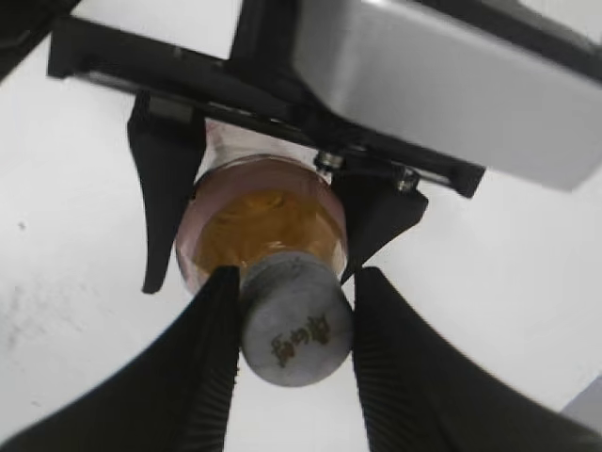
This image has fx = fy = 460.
Estimate the camera's range to the cap at <296, 321>. -> ~11 cm
